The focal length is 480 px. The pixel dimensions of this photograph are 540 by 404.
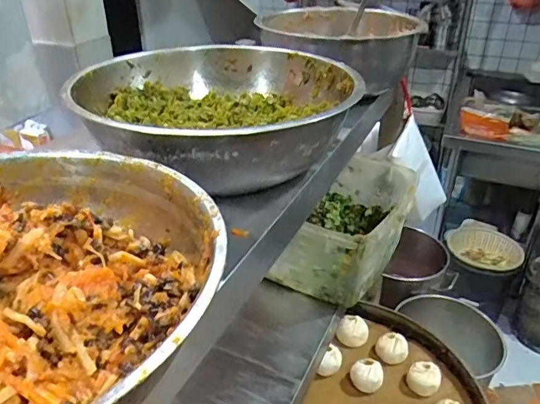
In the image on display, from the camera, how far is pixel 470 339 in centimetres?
126.7

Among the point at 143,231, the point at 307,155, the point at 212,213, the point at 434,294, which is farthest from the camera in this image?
the point at 434,294

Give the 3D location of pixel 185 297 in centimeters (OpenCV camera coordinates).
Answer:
(-4.6, 5.2, 26.4)

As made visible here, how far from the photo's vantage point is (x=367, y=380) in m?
0.800

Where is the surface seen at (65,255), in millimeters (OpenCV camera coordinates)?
(-118, 31, 277)

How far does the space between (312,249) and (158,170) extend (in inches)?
14.01

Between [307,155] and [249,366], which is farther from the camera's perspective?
[249,366]

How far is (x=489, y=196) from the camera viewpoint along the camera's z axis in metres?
2.063

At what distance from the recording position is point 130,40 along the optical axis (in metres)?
1.911

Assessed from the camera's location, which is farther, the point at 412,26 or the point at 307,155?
the point at 412,26

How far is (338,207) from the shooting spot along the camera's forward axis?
31.41 inches

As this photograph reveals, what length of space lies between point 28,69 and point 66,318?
1739mm

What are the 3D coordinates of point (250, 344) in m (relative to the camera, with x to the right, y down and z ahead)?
(-0.025, 0.184, 0.620)

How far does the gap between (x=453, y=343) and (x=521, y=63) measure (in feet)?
3.528

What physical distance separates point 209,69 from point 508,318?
1613 mm

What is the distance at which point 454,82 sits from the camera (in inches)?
77.85

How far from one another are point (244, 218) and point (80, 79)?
0.643 feet

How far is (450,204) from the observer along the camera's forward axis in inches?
85.84

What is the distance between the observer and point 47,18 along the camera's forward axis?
160.5 cm

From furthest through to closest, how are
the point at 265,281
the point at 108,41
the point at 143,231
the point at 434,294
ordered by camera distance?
the point at 108,41 → the point at 434,294 → the point at 265,281 → the point at 143,231

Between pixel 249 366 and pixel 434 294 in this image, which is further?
pixel 434 294

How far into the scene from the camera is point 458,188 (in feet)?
7.720

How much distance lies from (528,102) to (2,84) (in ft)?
6.245
